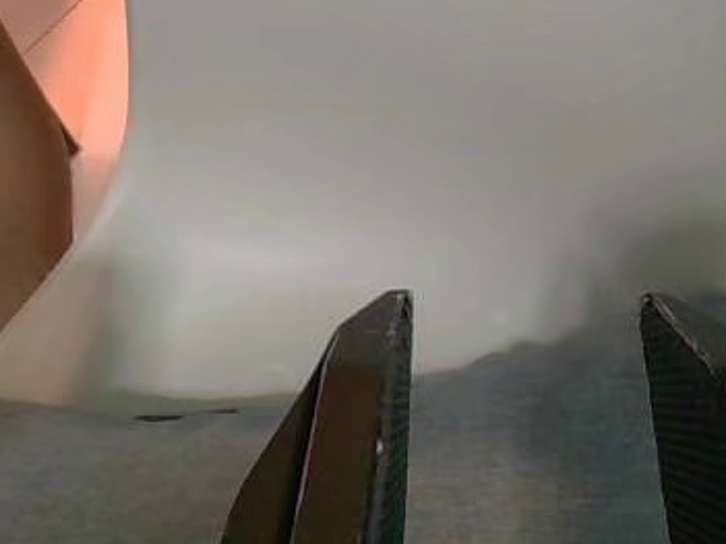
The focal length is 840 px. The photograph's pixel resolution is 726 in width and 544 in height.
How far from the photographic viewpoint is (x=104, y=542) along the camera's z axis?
0.998 ft

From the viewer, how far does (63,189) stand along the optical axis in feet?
2.443

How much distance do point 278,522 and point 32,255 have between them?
72.1 centimetres

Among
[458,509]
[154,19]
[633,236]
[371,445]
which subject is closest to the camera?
[371,445]

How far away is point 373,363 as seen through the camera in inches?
3.50

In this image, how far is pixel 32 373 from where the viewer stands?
0.481m

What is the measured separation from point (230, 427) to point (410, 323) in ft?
0.758

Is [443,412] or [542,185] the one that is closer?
[443,412]

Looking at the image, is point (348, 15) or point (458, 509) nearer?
point (458, 509)

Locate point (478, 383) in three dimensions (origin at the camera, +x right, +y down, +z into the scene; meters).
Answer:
(0.041, 0.039, 0.294)

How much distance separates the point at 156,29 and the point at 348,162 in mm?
120

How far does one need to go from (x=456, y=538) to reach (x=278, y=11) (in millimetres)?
259

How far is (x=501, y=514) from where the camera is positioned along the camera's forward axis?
0.253 metres

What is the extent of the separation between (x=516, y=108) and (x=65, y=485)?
235 mm

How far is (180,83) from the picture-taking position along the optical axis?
1.491ft

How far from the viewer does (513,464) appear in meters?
0.264

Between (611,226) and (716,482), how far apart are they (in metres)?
0.293

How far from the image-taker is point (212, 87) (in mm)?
447

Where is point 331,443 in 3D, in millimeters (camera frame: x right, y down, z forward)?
(-3, 16, 81)

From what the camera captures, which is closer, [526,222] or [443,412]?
[443,412]

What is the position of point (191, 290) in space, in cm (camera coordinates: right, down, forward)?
(-9.5, 1.0, 48.7)

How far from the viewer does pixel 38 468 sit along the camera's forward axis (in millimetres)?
342

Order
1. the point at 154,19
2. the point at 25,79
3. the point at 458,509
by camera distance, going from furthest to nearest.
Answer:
the point at 25,79
the point at 154,19
the point at 458,509
